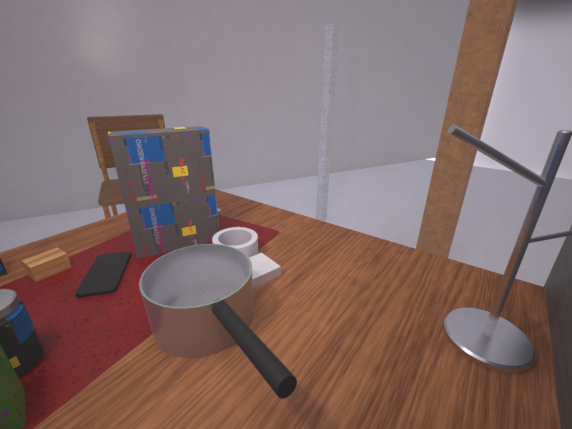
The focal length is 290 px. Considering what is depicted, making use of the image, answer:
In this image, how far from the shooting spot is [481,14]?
1167 millimetres

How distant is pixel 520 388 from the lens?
387mm

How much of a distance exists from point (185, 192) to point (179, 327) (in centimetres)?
34.0

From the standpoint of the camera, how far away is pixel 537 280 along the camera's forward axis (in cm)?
170.3

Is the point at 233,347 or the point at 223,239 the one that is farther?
the point at 223,239

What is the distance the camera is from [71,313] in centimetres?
50.8

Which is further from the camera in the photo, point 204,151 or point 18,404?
point 204,151

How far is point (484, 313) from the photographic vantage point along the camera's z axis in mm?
494

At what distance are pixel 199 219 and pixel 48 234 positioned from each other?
7.065 ft

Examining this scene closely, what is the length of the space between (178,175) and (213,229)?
0.16 m

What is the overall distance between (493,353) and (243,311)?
368 millimetres

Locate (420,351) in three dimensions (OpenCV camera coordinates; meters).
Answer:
(0.201, 0.206, 0.440)

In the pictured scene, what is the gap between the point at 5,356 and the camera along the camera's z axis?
1.156ft

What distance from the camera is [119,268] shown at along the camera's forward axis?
0.62m

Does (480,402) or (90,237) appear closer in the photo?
(480,402)

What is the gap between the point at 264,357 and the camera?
28.9 cm

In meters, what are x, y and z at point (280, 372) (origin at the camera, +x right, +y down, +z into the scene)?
(-0.005, 0.145, 0.269)
